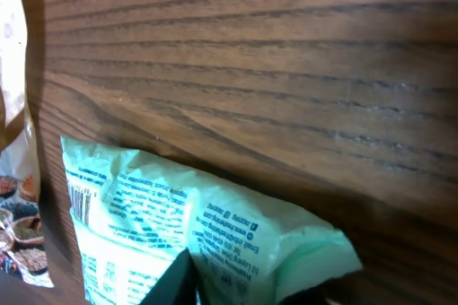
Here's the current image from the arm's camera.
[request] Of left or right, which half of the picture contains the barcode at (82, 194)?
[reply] left
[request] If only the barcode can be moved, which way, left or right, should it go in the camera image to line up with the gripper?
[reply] right
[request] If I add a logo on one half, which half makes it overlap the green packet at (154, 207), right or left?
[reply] left
